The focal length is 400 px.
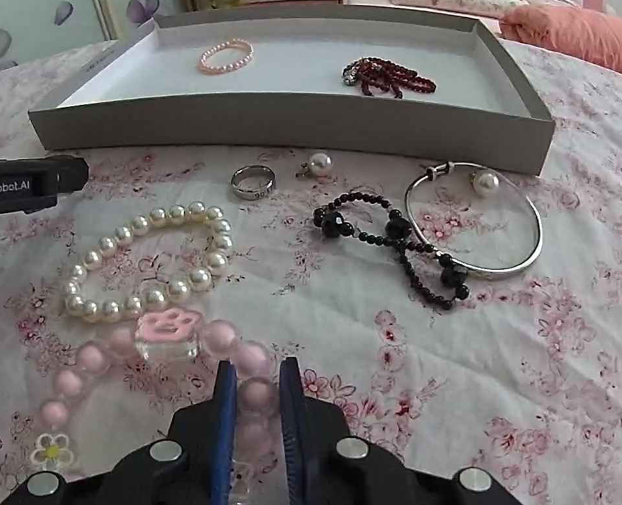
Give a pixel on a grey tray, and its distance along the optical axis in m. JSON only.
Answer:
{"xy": [292, 133], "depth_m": 0.206}

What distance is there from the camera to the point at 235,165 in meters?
0.208

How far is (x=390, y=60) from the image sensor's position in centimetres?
29.8

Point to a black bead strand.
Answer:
(396,240)

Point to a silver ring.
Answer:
[254,182]

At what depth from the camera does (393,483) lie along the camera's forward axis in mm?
66

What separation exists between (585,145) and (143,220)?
11.01 inches

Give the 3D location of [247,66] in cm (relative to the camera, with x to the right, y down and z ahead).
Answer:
(-4.8, -15.1, 30.0)

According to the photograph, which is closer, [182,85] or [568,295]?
[568,295]

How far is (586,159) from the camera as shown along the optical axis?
0.691 ft

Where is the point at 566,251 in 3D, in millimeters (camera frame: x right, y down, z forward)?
(121, -2, 161)

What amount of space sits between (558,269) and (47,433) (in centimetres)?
21.5

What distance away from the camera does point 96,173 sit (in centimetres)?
21.4

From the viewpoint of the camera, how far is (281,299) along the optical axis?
14.9 centimetres

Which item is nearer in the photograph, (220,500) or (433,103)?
(220,500)

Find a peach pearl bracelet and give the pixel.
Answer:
[227, 56]

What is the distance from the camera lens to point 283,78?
0.278 metres

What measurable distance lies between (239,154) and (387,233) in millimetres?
97

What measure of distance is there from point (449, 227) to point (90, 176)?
0.658 ft

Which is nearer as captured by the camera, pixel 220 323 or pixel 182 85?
pixel 220 323

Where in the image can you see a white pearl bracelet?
(148, 260)

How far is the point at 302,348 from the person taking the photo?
13.5 cm

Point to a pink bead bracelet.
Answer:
(155, 345)
